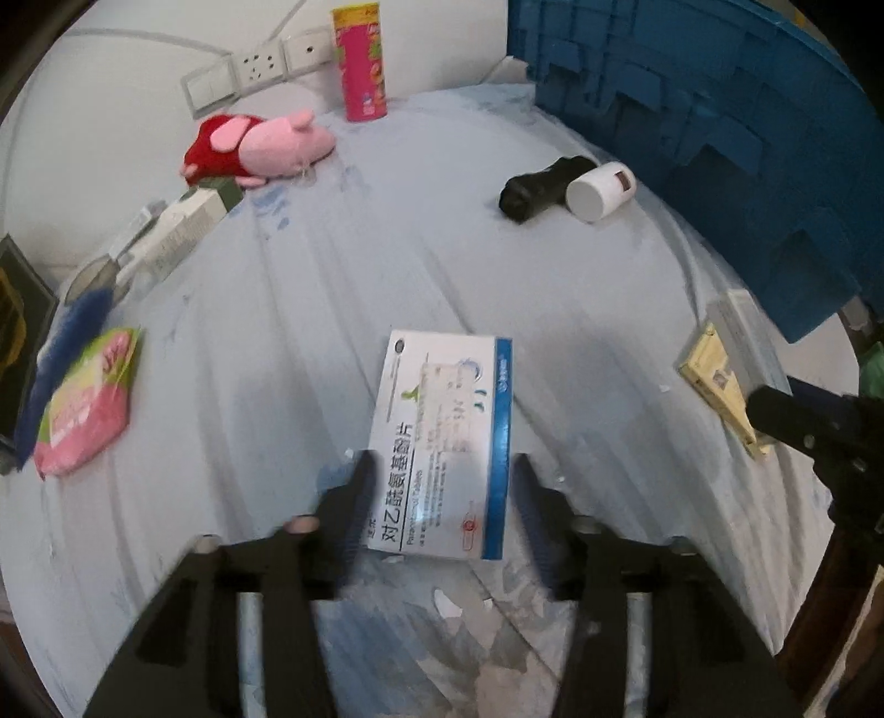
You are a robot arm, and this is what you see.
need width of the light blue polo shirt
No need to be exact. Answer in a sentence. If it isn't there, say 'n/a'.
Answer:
n/a
